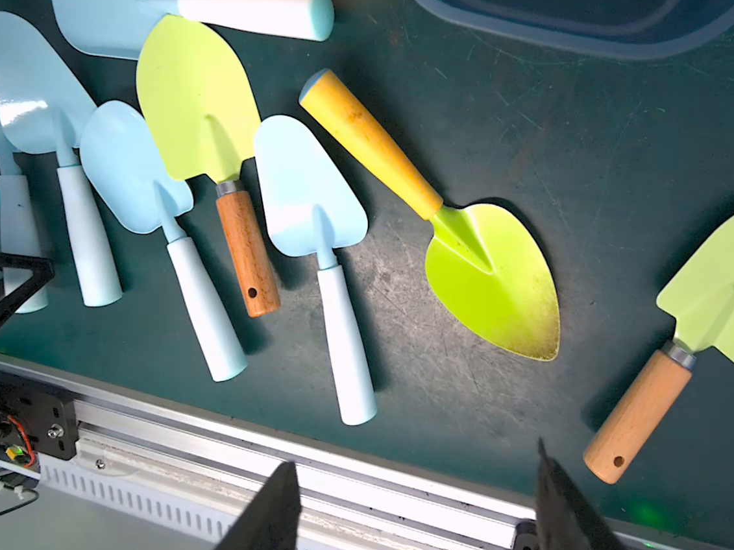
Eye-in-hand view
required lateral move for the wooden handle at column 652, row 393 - Right.
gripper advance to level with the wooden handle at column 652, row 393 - 0.14 m.
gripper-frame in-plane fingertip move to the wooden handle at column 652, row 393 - Right 0.14 m / down 0.10 m.
